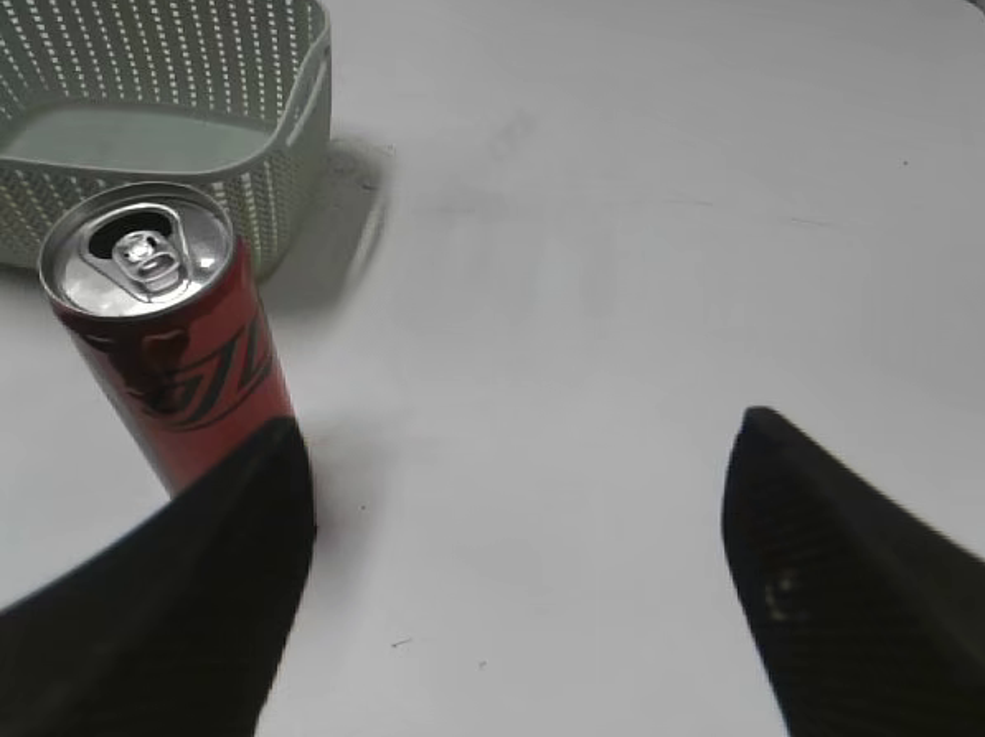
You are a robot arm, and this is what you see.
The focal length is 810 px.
What's the sideways correction so the jaws line up with the can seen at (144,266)?
a: left by 9.6 centimetres
b: right by 9.6 centimetres
Answer: a
Determine the lateral and vertical displacement of the end effector required to align it with the basket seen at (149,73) in the gripper's frame.
a: right by 20.4 centimetres, up by 0.5 centimetres
b: left by 20.4 centimetres, up by 0.5 centimetres
Answer: b
remaining gripper advance to the can?
a: 5.2 centimetres
b: 2.7 centimetres
c: 10.0 centimetres
d: 1.4 centimetres
Answer: c
How far does the hand have to reach forward to get level with the basket?
a: 38.2 centimetres
b: 76.3 centimetres
Answer: a
